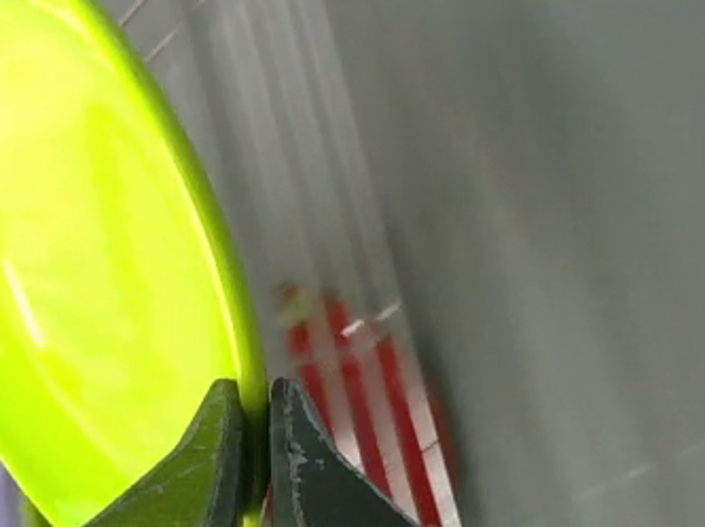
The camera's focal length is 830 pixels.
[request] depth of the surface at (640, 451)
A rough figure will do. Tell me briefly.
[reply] 311 mm.
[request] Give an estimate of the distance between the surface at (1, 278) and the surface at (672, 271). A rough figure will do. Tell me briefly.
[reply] Roughly 220 mm.
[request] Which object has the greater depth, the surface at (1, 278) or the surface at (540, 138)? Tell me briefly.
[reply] The surface at (540, 138) is deeper.
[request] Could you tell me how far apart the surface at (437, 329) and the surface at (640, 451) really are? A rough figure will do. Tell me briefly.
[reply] Approximately 103 mm.
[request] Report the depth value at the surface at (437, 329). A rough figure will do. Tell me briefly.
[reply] The camera is 379 mm from the surface at (437, 329).
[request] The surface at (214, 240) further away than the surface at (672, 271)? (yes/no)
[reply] No.
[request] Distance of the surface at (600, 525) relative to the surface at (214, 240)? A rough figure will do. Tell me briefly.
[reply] About 252 mm.
